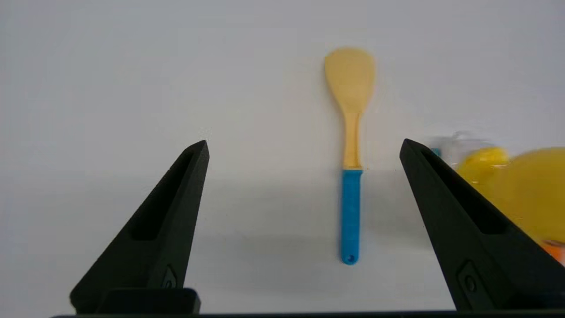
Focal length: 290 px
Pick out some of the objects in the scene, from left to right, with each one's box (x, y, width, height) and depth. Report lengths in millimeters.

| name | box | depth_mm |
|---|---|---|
| yellow plastic object | [325, 48, 51, 121] | 233 |
| wooden spatula | [325, 48, 51, 217] | 233 |
| yellow plastic object | [457, 148, 108, 108] | 140 |

